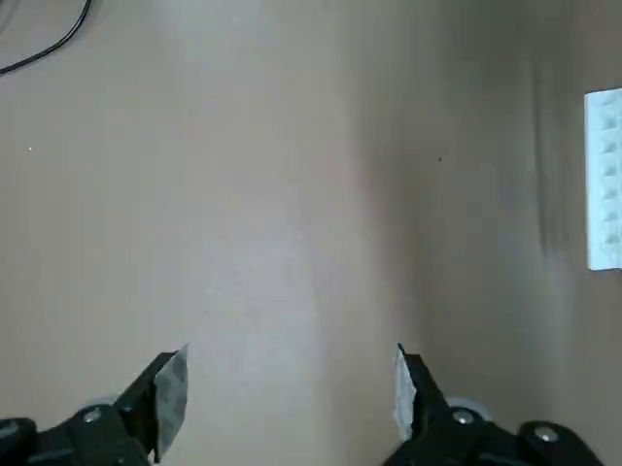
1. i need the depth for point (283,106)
approx. 47.7 centimeters
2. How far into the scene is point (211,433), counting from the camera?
approx. 54.5 centimeters
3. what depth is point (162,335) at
approx. 52.9 centimeters
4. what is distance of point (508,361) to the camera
approx. 50.1 centimeters
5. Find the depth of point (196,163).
approx. 49.4 centimeters
